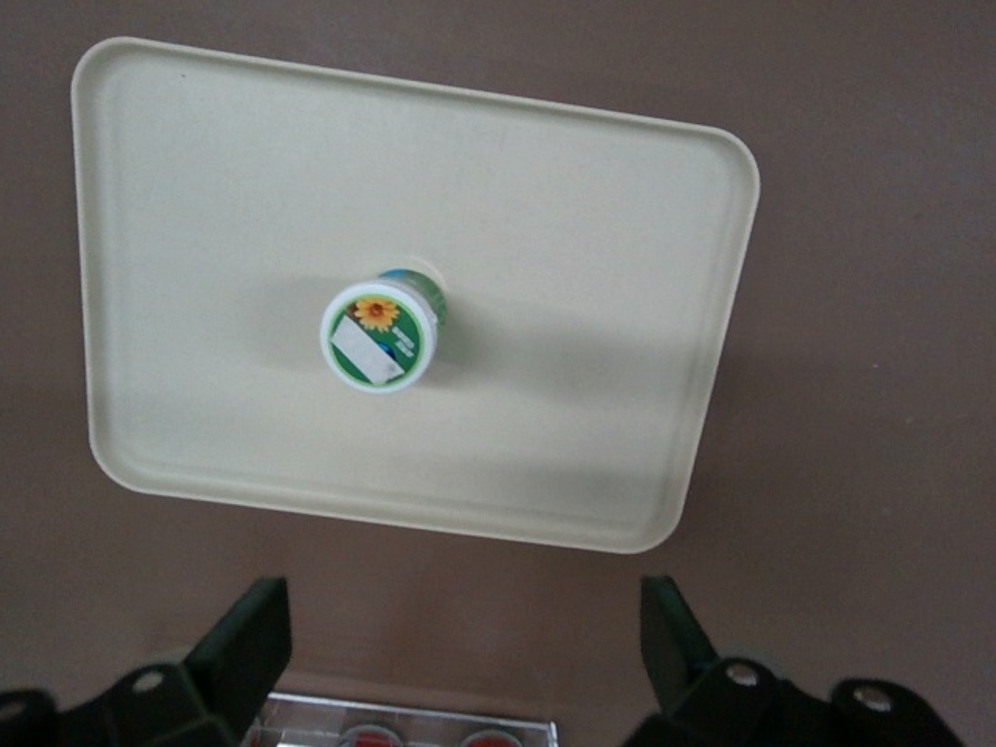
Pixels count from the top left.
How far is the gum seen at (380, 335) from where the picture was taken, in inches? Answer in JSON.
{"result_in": 11.2}

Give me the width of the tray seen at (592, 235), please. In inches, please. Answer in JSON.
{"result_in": 10.7}

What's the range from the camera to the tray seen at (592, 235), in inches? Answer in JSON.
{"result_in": 13.9}

